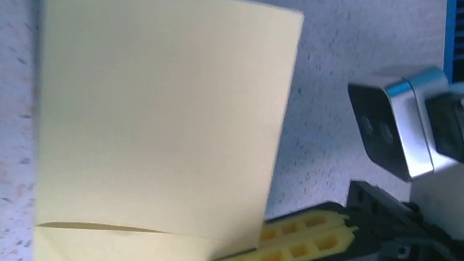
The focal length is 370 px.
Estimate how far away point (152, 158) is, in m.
0.153
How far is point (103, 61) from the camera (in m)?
0.144
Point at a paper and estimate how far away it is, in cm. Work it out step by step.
Position in the image: (166, 83)
Edge pixels: (41, 97), (282, 119)
Size in pixels = sqrt((282 - 41)^2 + (119 - 97)^2) = 242 px
Real size ≈ 9.8 cm
Depth = focal length * real size / size in pixels = 370 * 9.8 / 242 = 15.0 cm
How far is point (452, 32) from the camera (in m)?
0.563
